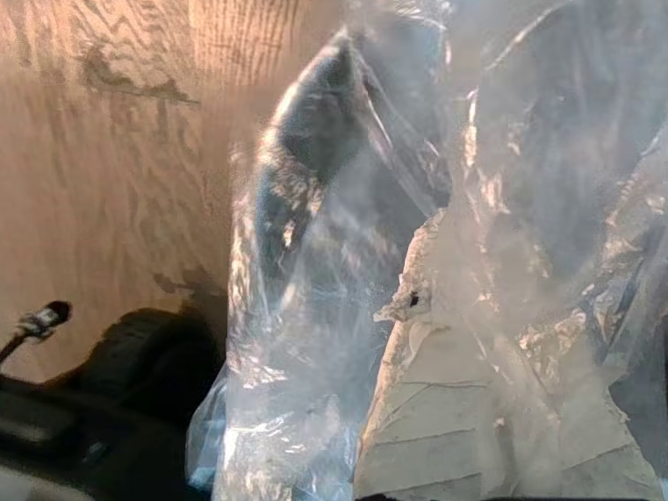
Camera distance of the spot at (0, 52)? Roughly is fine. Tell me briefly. 26 in from the camera.
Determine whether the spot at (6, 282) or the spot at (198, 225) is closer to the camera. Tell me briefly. Going with the spot at (198, 225).
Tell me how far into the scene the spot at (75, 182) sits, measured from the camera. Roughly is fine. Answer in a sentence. It's about 27 in away.
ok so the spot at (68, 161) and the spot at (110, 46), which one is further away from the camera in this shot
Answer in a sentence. That would be the spot at (68, 161).
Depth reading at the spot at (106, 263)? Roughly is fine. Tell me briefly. Roughly 29 in from the viewpoint.
